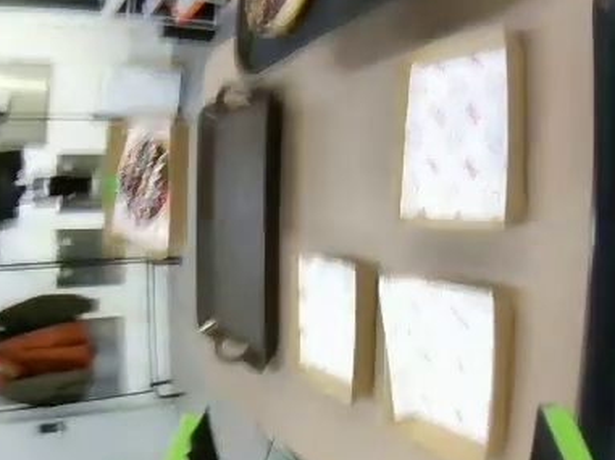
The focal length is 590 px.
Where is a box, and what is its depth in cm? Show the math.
Pixel: (462, 165)
Edges: (462, 34), (462, 228)
Size in the image = 228 - 34 = 194 px
Actual size ~ 16.0 cm
Depth = focal length * actual size / size in the image = 590 * 16.0 / 194 = 48.7 cm
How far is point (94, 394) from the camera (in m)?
3.85
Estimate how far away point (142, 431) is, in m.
4.04
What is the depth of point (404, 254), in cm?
54.8
